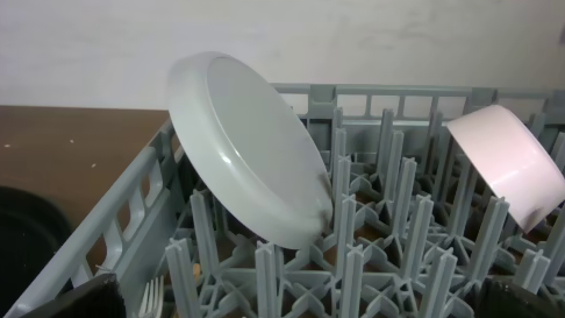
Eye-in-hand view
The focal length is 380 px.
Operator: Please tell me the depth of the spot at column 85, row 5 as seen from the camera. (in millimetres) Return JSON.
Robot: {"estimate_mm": 580}
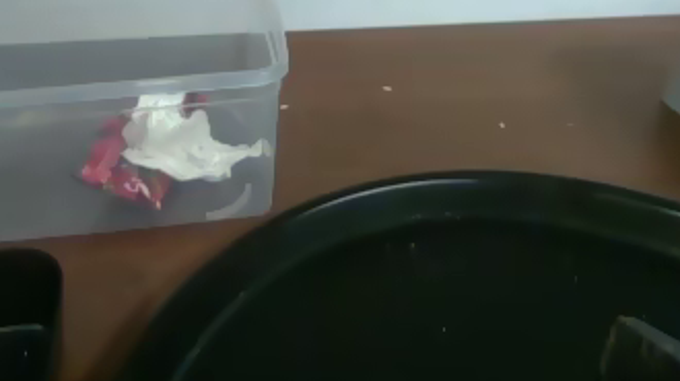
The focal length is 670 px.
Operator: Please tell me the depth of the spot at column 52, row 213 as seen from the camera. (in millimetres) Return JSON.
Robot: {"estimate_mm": 343}
